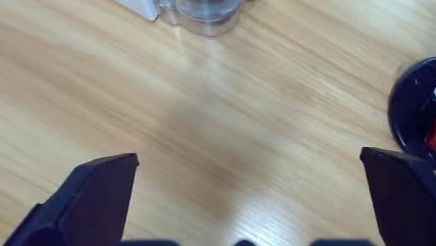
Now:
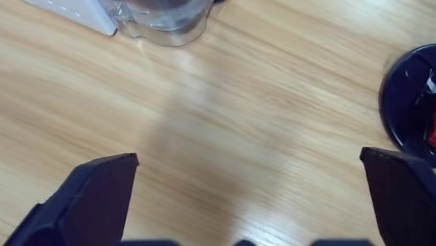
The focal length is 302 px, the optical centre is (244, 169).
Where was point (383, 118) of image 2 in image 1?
[390, 120]
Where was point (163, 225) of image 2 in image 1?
[183, 195]
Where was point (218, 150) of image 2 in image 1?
[238, 134]
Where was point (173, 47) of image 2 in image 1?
[207, 36]
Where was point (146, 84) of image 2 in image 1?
[179, 67]
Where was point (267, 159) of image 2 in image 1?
[281, 146]
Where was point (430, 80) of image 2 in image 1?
out of view
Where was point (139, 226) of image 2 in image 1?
[162, 193]
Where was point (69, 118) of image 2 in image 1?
[109, 92]
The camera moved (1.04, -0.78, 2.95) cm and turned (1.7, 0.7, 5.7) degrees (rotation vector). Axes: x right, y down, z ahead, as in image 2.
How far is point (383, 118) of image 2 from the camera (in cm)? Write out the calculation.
Match in image 1: (390, 120)
Lens distortion: small
Corrected for the turn = (390, 120) rotated by (-1.7, -0.7, -5.7) degrees = (380, 115)
Parallax in x = 380 - 383 = -3 px, too small to triangulate
Depth ~ 26.2 cm
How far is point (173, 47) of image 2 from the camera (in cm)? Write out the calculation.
Match in image 1: (207, 36)
Lens distortion: small
Corrected for the turn = (207, 36) rotated by (-1.7, -0.7, -5.7) degrees = (191, 51)
Parallax in x = 191 - 173 = 18 px
Pixels from centre = 191 - 244 = -53 px
Depth = (focal length * move right - pixels from centre * move ahead) / parallax = (302 * 1.04 - (-53) * 2.95) / 18 = (314.08 - (-156.35)) / 18 = 470.43 / 18 = 26.1 cm
